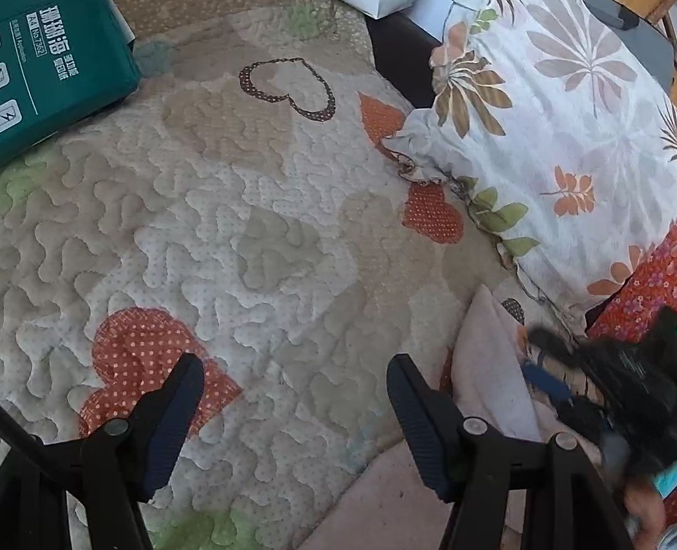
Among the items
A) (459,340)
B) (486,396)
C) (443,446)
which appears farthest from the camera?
(459,340)

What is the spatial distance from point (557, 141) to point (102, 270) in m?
0.46

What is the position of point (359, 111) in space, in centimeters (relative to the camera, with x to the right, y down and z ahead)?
(2.7, -18.3, 34.7)

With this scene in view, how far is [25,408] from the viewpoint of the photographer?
0.332 feet

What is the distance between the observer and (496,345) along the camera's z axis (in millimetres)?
281

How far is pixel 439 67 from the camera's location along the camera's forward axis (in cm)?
36.7

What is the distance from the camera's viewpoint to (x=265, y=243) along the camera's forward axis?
222mm

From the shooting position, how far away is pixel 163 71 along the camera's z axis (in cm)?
22.5

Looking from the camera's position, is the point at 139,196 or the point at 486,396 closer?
the point at 139,196

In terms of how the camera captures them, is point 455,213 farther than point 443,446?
Yes

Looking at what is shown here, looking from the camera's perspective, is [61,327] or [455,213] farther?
[455,213]

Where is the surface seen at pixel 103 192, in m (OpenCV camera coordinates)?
(-0.143, -0.052, 0.165)

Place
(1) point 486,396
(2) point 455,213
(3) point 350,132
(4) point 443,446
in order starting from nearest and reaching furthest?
(4) point 443,446 < (1) point 486,396 < (3) point 350,132 < (2) point 455,213

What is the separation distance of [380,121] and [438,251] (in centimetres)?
16.6

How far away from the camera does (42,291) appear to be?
12.7 cm

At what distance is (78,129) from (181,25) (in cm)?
17.4

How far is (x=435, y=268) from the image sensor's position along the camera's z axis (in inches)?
12.34

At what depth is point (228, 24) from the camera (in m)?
0.29

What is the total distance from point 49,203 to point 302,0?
0.43 m

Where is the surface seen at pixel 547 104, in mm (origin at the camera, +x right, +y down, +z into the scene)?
(261, -201, 310)

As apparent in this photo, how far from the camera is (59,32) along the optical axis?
122 millimetres

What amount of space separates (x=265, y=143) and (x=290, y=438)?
8.66 inches

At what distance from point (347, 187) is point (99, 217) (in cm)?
20.0
